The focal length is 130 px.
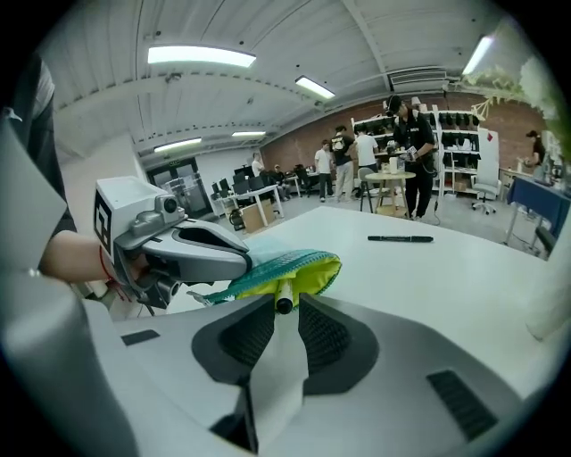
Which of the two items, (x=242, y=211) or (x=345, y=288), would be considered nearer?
(x=345, y=288)

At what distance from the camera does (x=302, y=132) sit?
4.27m

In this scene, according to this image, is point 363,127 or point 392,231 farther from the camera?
point 363,127

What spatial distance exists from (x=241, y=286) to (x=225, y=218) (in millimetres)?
5293

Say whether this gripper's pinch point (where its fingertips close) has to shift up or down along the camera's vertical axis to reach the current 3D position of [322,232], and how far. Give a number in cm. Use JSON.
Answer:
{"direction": "up", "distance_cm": 4.1}

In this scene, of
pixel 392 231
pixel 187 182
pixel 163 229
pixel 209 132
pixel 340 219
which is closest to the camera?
pixel 163 229

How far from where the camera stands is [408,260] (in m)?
0.19

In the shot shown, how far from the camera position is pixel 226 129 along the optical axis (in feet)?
11.21

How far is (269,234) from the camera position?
45.4 cm

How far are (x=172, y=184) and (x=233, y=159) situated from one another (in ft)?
8.78

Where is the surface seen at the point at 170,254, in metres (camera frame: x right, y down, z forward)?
(-0.101, 0.023, 0.096)

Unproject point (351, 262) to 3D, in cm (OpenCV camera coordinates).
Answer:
(12.2, 6.4, 23.4)

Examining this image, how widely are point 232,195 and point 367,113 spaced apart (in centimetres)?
429.5

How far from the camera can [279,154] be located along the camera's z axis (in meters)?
5.36

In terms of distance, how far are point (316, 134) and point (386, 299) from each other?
5.12 metres

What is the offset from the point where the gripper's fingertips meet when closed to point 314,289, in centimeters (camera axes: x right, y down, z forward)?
(4.1, 2.2, 4.9)

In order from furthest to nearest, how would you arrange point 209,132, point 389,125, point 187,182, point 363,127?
1. point 187,182
2. point 209,132
3. point 363,127
4. point 389,125

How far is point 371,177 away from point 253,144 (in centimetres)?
576.7

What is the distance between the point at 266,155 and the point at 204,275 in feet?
22.04

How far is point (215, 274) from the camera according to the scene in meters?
0.11

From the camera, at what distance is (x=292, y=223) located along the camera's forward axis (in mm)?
491

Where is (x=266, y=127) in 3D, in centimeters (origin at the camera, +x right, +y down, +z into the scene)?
(-72.9, -369.2, 423.0)

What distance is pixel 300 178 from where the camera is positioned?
14.534ft

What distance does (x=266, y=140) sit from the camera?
17.814 ft

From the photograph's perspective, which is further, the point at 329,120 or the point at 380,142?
the point at 329,120

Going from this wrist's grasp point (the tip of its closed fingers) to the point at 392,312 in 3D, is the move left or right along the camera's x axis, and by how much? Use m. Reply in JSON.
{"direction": "right", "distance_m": 0.140}

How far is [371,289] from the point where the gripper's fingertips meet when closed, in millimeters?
152
